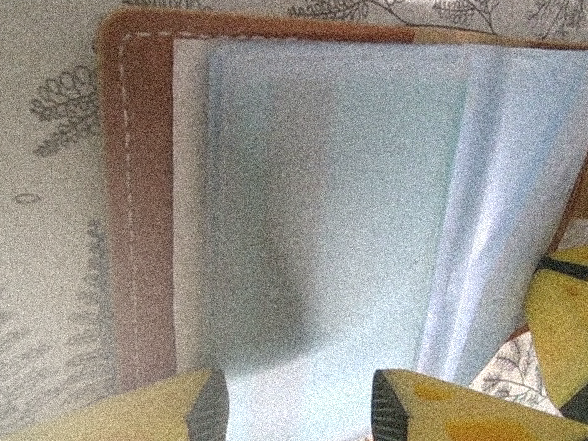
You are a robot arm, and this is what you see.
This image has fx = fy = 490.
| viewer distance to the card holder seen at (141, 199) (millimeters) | 76 |
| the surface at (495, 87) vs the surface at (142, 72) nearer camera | surface at (142, 72) |
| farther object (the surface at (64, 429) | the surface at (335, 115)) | surface at (335, 115) |
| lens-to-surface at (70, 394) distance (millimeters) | 82 |
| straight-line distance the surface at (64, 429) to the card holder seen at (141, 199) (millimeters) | 34 |
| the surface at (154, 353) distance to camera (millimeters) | 87 |
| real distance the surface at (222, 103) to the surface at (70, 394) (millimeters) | 55 |
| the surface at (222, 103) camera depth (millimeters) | 76 |
